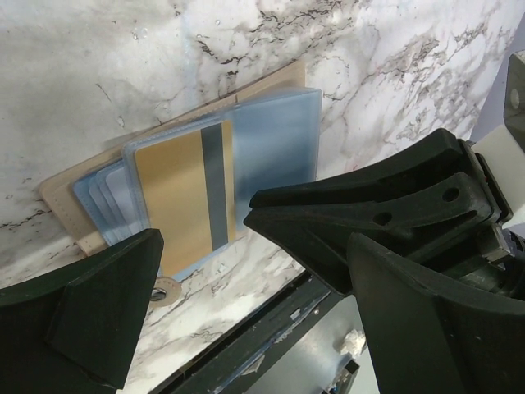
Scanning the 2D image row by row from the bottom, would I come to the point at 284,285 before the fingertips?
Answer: Yes.
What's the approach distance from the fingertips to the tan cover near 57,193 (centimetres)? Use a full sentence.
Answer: Ignoring sideways offset, the tan cover near 57,193 is ahead of the fingertips along the gripper's axis by 0.8 cm.
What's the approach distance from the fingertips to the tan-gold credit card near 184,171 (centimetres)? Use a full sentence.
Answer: Ignoring sideways offset, the tan-gold credit card near 184,171 is ahead of the fingertips along the gripper's axis by 3.5 cm.
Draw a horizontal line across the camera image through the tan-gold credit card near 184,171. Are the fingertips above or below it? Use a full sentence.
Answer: The fingertips appear below the tan-gold credit card near 184,171 in the camera image.
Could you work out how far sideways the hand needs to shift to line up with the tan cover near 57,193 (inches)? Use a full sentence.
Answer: The TCP must translate sideways to align with the tan cover near 57,193, by 3.2 in left.
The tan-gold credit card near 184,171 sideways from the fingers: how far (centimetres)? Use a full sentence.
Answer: The side-to-side move that centers the gripper on the tan-gold credit card near 184,171 is 3.4 cm left.
